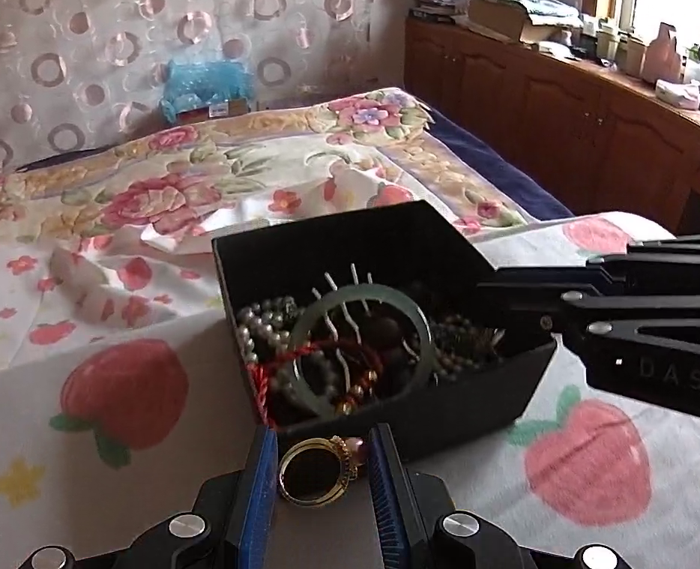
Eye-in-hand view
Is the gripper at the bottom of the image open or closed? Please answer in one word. Open
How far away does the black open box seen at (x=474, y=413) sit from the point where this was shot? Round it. Around 8 inches.
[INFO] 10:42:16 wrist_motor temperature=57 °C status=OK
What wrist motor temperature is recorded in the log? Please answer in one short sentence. The recorded wrist motor temperature is 57 °C.
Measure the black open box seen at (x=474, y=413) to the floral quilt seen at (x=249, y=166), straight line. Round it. Around 39 inches.
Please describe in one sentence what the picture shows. A gripper is positioned around a gold-coloured ring in front of a black box of jewellery, which rests on a bed with patterned covers.
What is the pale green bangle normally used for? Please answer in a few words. Adorning the wrist
